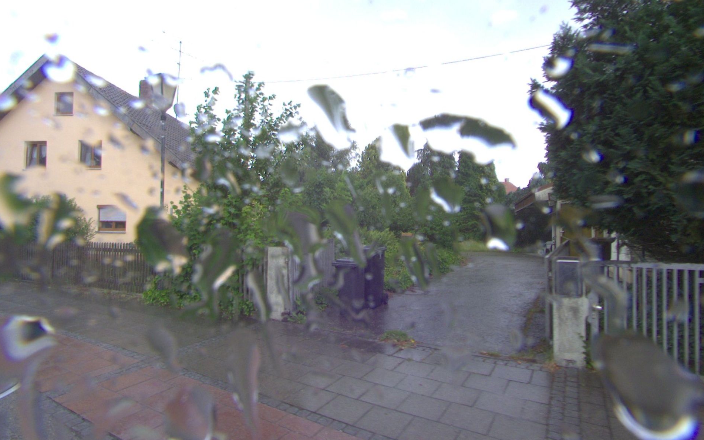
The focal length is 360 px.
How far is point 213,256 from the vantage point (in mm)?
6322

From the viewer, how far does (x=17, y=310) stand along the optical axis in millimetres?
6346

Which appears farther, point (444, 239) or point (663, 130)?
point (444, 239)

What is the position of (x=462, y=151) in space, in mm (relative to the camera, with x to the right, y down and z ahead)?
(12155, -7265, 40095)

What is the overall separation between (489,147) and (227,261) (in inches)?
1516

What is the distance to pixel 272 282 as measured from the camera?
5.67 m

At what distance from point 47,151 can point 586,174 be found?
65.8 ft

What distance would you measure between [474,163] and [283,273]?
36.6m

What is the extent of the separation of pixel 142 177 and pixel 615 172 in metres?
16.1

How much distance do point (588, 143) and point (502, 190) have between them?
32437 millimetres

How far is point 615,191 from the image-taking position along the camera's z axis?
12.5 ft

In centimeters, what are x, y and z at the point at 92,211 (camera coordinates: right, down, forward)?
(-1093, -34, 1530)

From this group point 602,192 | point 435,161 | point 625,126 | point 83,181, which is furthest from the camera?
point 435,161

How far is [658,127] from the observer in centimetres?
344

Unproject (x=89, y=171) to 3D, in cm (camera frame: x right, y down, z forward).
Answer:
(-1115, -195, 1543)

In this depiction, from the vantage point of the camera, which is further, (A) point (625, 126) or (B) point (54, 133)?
(B) point (54, 133)

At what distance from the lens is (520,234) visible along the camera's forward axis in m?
28.8

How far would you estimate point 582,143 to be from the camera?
13.8ft

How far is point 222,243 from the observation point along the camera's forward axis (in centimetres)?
630

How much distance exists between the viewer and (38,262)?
9299 mm

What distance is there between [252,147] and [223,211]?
4.02 ft

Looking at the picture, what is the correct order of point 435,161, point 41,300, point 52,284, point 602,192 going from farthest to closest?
point 435,161
point 52,284
point 41,300
point 602,192

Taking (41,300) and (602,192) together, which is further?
(41,300)
